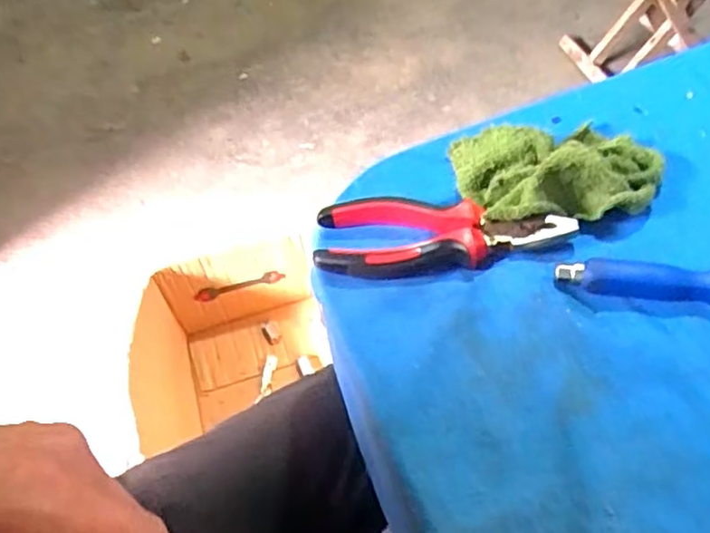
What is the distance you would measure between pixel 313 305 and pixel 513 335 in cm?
79.7

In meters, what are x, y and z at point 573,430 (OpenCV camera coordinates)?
(0.114, 0.085, 0.333)

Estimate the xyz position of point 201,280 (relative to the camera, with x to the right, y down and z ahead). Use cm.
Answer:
(-24.4, 2.2, 105.9)

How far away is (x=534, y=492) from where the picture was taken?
31.5cm

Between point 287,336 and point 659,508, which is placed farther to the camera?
point 287,336

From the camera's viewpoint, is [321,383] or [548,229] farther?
[321,383]

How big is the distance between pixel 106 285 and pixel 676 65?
1.162 metres

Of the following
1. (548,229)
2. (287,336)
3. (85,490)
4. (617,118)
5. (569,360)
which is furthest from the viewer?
(287,336)

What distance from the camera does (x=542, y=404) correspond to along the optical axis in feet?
1.121

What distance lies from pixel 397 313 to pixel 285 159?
3.519 ft

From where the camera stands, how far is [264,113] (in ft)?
4.875

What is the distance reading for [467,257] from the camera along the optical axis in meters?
0.393

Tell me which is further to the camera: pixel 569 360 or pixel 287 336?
pixel 287 336

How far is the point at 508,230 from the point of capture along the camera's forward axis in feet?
1.293

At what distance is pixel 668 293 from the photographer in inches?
14.46

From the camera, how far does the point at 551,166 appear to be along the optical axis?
40.3 centimetres

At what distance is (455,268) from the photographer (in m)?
0.395

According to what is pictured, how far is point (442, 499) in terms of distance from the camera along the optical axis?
319 millimetres

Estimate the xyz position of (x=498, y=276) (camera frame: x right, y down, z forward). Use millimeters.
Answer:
(87, 6, 392)

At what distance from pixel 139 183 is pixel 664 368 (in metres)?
1.222

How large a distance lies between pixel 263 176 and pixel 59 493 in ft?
3.893

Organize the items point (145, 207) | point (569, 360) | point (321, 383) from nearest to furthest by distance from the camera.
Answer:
point (569, 360) < point (321, 383) < point (145, 207)

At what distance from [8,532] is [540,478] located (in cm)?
22.8
